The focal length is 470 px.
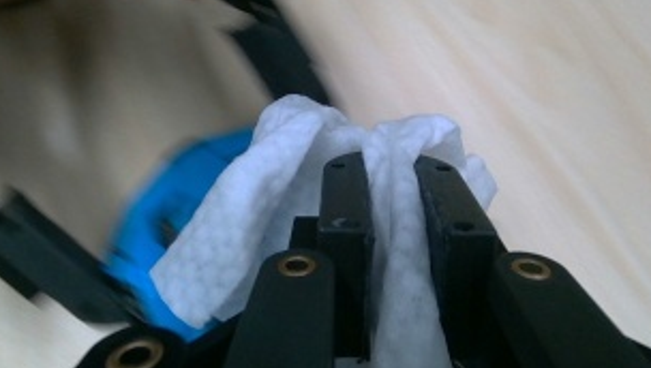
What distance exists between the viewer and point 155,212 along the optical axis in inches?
4.76

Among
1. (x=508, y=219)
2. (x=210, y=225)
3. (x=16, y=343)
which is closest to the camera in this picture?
(x=210, y=225)

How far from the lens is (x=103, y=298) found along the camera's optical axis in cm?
10.7

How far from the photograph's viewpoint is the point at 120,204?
142 millimetres

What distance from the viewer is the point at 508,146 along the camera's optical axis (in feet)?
0.52

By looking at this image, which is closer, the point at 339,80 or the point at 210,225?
the point at 210,225

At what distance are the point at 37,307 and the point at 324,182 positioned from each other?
10.0 centimetres

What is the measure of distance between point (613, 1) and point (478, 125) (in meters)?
0.09

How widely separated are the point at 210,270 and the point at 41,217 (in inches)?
2.19

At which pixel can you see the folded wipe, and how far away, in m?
(251, 223), 0.074 m

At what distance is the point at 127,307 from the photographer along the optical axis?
4.29 inches

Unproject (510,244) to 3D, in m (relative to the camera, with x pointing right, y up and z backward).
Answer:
(0.058, -0.019, -0.146)

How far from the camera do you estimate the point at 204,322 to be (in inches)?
2.94

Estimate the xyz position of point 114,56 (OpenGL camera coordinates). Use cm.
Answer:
(-7.3, 4.4, -16.1)

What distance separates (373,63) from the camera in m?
0.17

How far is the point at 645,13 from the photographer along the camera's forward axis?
7.40 inches

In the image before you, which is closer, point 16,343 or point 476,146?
point 16,343

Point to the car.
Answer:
[153, 223]

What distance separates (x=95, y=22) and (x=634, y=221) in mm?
199
